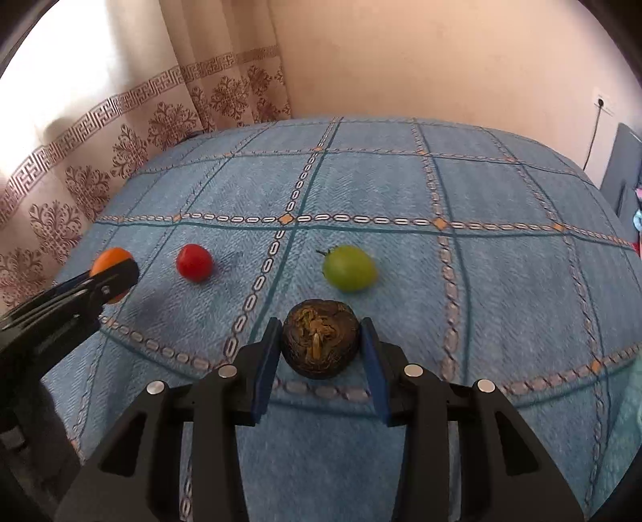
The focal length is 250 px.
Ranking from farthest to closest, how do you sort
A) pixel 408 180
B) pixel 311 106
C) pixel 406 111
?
pixel 311 106
pixel 406 111
pixel 408 180

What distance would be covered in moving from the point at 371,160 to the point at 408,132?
0.116 meters

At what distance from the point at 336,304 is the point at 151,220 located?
245 millimetres

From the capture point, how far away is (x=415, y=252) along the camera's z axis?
16.1 centimetres

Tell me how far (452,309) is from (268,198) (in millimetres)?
181

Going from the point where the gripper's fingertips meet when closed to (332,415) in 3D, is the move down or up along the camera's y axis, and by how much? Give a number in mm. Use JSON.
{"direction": "down", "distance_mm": 39}

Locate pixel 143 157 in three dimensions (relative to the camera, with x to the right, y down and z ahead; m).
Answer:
(-0.375, -0.228, 0.397)

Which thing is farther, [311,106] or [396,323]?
[311,106]

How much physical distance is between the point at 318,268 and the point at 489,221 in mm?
146

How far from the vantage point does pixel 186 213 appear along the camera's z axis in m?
0.229

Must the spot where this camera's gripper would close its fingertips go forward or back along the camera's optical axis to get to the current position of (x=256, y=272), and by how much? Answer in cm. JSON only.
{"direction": "forward", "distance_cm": 4.2}

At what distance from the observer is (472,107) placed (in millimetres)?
700

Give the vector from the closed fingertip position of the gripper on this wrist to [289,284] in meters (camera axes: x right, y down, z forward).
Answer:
(-0.020, -0.023, 0.031)

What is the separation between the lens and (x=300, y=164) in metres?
0.259

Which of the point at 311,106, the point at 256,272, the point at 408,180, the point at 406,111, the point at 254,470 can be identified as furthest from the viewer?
the point at 311,106

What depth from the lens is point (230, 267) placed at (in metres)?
0.178

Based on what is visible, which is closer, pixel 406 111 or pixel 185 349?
pixel 185 349

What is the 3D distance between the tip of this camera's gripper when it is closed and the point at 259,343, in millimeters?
40

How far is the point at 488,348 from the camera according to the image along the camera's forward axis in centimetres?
10.9

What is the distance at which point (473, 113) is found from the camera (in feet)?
2.355

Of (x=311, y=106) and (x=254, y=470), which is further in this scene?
(x=311, y=106)

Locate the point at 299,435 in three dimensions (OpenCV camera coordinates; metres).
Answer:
(-0.009, 0.085, 0.101)

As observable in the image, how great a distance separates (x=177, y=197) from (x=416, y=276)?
0.269 metres

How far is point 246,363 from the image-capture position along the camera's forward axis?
8.7 cm

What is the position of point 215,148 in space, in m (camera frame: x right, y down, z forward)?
(-0.165, -0.185, 0.342)

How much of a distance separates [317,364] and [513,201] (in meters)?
0.226

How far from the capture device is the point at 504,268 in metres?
0.137
